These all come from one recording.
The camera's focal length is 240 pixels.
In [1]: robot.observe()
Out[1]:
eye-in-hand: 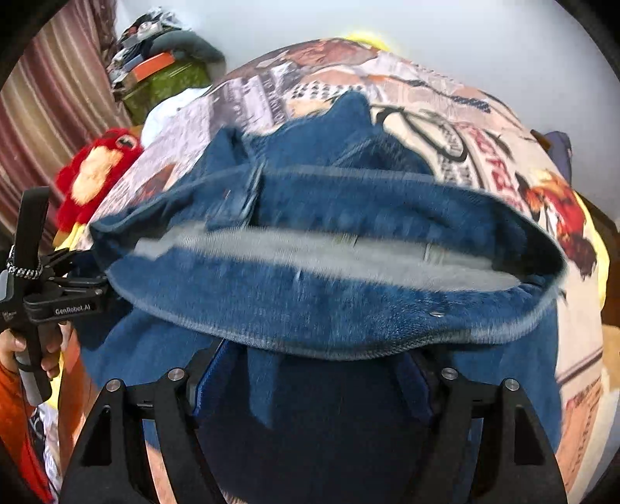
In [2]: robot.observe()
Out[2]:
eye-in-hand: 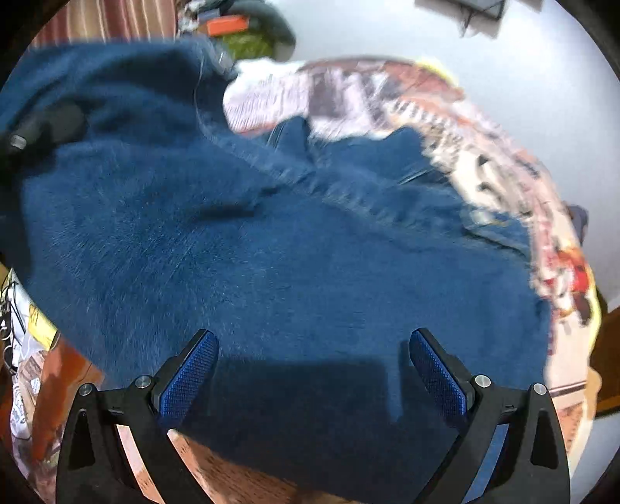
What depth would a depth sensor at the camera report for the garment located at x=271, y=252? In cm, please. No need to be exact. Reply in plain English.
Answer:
I'd estimate 15 centimetres.
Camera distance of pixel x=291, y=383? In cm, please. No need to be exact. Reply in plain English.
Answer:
About 11 centimetres.
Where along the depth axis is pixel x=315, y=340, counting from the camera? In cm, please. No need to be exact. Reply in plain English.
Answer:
Somewhere near 13 centimetres.
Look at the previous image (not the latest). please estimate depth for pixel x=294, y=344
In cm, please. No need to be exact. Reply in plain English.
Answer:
That's 10 centimetres.
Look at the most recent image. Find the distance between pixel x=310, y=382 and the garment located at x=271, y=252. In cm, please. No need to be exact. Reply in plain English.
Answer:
Straight line: 8 centimetres.
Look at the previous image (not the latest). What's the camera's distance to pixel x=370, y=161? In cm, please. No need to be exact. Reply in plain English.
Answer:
The depth is 15 centimetres.
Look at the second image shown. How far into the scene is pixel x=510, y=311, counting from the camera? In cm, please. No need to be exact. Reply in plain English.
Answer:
Roughly 12 centimetres.
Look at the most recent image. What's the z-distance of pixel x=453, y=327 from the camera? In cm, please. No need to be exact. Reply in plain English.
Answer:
Around 13 centimetres.
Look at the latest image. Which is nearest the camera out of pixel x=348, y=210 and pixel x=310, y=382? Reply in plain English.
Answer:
Pixel x=310, y=382 is nearer the lens.
